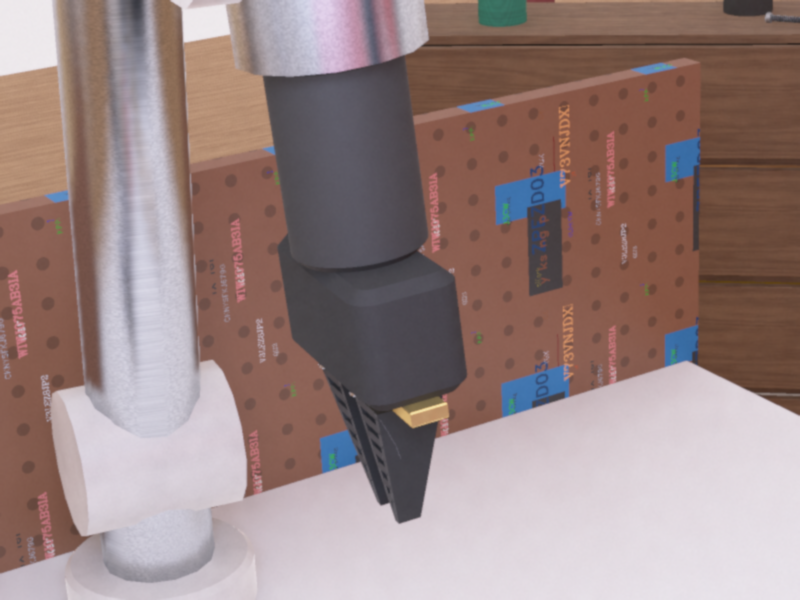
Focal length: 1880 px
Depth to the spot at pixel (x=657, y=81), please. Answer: 1.47m
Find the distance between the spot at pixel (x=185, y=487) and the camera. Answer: 1.18m
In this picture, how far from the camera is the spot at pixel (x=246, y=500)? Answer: 1.38m
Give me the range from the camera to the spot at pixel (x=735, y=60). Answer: 2.21m
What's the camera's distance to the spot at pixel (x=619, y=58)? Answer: 2.23m
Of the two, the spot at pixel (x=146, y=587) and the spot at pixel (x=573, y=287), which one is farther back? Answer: the spot at pixel (x=573, y=287)
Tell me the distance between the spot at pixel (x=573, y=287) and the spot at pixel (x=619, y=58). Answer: 0.80m
